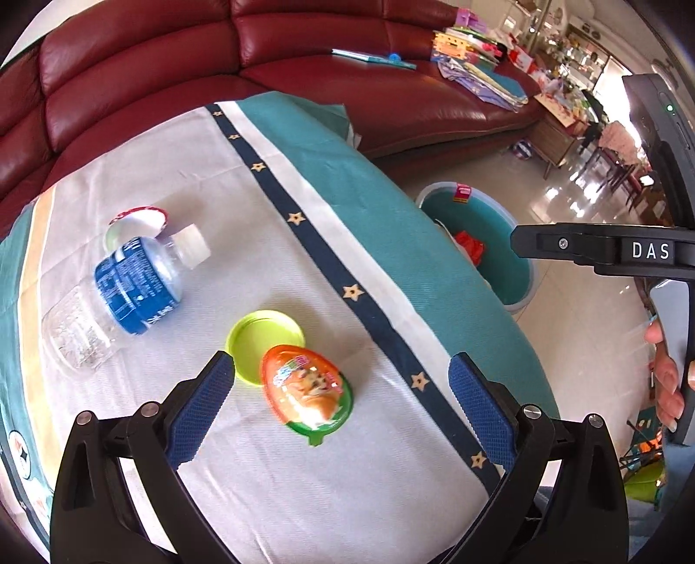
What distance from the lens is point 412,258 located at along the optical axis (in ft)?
0.80

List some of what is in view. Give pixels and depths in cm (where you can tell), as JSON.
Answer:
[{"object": "cloth-covered desk", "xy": [269, 486], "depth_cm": 13.9}, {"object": "lime-green lid", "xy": [260, 340], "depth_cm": 18.9}, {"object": "orange egg-shaped wrapper", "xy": [306, 392], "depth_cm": 15.1}, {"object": "small round white lid", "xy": [138, 221], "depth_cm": 20.6}, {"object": "clear plastic bottle", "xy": [126, 295]}]

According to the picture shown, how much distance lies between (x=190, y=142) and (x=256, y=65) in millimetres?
692

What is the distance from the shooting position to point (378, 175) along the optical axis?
0.29 metres

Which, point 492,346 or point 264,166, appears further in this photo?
point 264,166

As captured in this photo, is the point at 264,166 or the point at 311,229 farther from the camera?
the point at 264,166

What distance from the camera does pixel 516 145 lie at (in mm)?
1437

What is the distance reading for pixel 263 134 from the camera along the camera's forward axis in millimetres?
314

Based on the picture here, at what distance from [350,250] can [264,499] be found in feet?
0.71

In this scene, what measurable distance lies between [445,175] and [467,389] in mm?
1254

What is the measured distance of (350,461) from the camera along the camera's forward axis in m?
0.16

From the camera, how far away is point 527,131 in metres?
1.21

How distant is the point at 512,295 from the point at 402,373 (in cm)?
30.7

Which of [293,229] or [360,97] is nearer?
[293,229]

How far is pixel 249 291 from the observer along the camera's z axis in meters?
0.21

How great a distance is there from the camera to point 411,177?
2.726 feet

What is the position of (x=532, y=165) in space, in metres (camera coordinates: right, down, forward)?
(1.452, -0.872, 1.496)

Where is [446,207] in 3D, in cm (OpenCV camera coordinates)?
(18.8, -13.1, 43.5)
